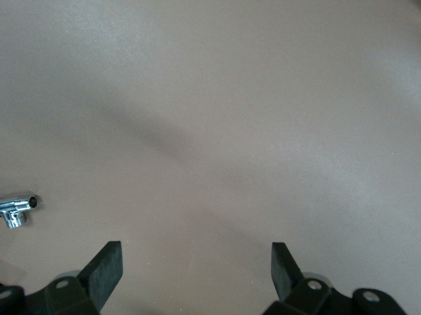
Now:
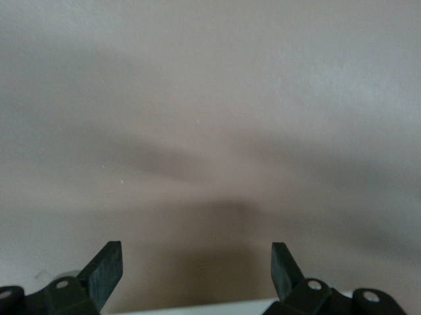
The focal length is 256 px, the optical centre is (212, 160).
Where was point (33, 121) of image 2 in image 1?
[131, 256]
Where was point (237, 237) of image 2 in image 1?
out of view
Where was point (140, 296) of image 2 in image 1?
out of view
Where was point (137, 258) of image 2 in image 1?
out of view
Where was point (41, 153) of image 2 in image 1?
[128, 279]
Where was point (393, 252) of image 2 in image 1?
out of view
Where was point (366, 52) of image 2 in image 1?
[379, 267]
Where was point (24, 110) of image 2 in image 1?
[128, 248]
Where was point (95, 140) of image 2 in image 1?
[172, 279]
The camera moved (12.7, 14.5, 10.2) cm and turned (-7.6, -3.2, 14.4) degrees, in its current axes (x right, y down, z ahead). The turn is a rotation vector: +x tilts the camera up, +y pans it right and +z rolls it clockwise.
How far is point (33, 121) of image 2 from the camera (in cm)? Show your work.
Match in image 1: (131, 256)
Lens distortion: small
Corrected for the turn = (131, 256) rotated by (7.6, 3.2, -14.4) degrees = (170, 232)
Disparity in x = 170 - 33 = 137 px
Pixels from centre = 170 - 212 = -42 px
Depth = (focal length * move right - pixels from centre * move ahead) / disparity = (256 * 12.7 - (-42) * 10.2) / 137 = (3251.2 - (-428.4)) / 137 = 3679.6 / 137 = 26.9 cm
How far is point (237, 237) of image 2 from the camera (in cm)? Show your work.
Match in image 1: out of view, so can't triangulate
Estimated depth ~ 31.2 cm
